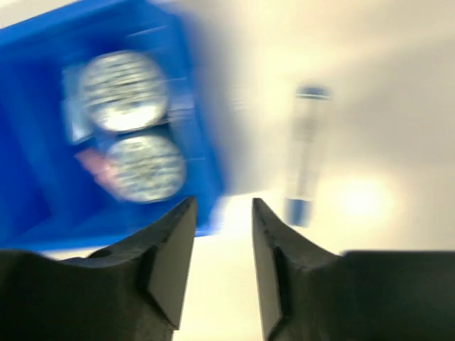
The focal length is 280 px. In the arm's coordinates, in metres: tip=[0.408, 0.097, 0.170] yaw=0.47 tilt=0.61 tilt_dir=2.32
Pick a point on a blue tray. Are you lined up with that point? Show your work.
Blue tray: pixel (40, 190)
Spot straight below the gripper: (257, 146)
Error right in the picture ≈ -0.275 m
Error up in the picture ≈ -0.064 m
Picture right, in the arm's axes = (cos(yaw), sin(yaw)) = (cos(0.47), sin(0.47)) = (0.892, 0.453)
Picture up, in the arm's axes = (-sin(yaw), cos(yaw)) = (-0.453, 0.892)
Move = error right × picture right + error up × picture up = -0.275 × (0.892, 0.453) + (-0.064) × (-0.453, 0.892) = (-0.216, -0.182) m
Target = tip + move = (0.408, 0.097) + (-0.216, -0.182) = (0.192, -0.085) m
Length of the move = √((-0.216)² + (-0.182)²) = 0.282 m
Lined up (within 0.02 m)? 0.282 ≥ 0.02, so no
